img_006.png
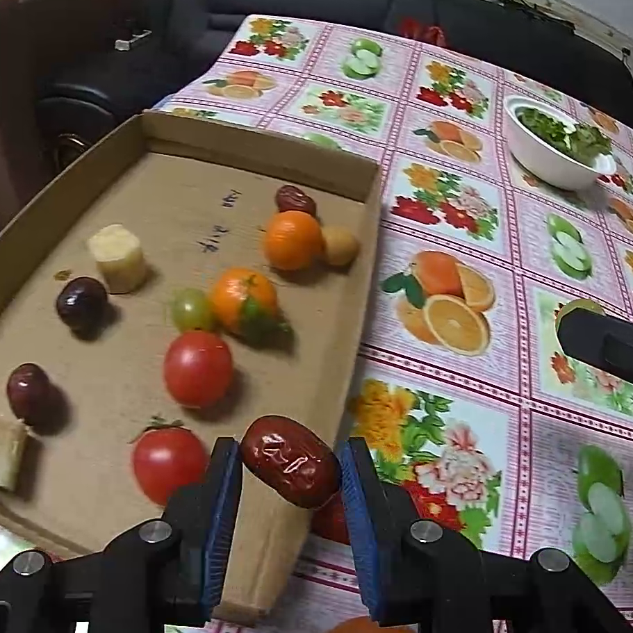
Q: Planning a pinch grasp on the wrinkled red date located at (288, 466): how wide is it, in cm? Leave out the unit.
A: 2.0
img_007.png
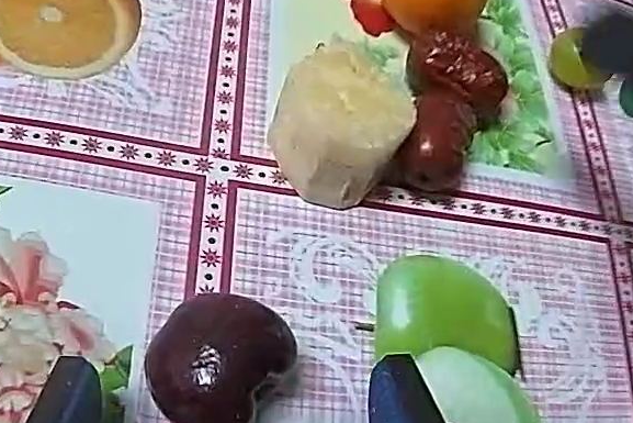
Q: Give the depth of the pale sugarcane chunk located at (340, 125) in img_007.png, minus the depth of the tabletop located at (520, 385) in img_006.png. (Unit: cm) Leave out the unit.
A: -8.3
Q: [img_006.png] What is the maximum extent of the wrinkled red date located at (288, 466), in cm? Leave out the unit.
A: 3.2
